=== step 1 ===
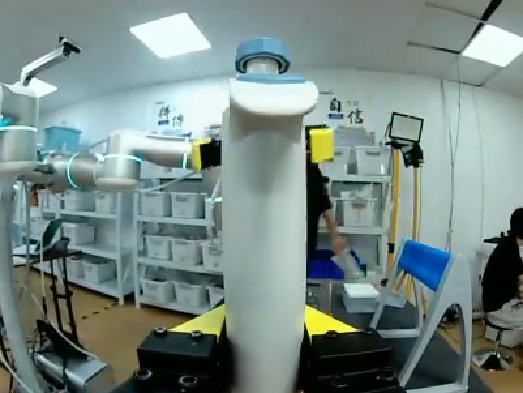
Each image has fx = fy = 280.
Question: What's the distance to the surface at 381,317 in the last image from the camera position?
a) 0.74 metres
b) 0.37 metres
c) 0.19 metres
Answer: a

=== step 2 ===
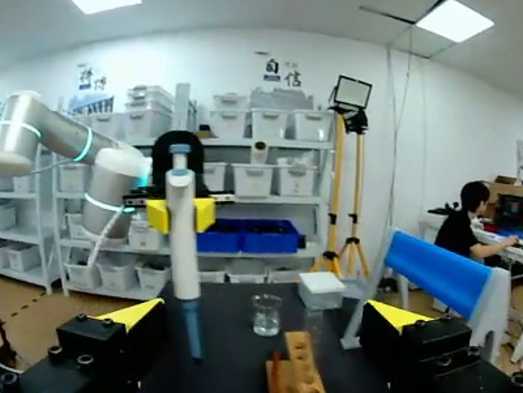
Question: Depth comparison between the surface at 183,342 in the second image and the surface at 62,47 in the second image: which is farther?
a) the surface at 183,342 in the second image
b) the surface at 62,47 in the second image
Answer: b

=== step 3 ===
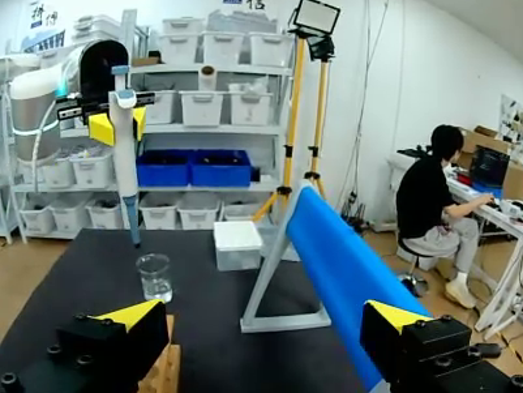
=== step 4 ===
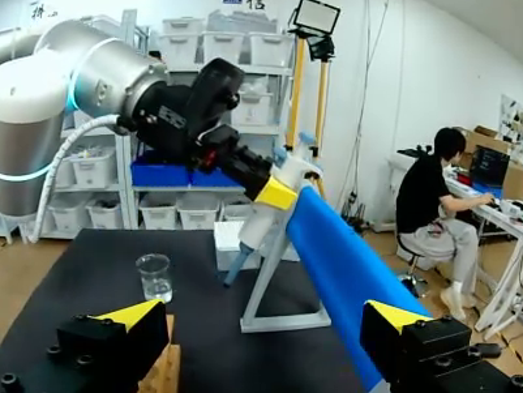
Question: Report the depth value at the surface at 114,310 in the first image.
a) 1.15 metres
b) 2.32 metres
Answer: b

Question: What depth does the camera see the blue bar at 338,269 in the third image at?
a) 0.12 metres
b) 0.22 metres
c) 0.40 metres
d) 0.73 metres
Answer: b

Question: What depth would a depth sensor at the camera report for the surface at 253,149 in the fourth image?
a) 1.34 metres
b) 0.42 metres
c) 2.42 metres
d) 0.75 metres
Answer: c

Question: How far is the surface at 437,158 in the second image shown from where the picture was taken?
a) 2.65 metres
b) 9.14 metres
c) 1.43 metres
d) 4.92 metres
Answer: a

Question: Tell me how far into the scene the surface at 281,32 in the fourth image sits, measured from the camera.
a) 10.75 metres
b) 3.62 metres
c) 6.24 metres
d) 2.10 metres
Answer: d

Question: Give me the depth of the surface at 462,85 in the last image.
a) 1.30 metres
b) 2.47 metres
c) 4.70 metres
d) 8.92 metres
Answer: b

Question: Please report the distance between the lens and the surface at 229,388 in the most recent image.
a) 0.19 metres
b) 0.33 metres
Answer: b

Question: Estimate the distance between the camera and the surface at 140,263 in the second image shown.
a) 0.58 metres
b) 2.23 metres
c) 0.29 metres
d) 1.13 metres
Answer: b

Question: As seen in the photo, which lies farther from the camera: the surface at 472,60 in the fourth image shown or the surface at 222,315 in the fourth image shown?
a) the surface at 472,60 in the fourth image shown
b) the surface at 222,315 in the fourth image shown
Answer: a

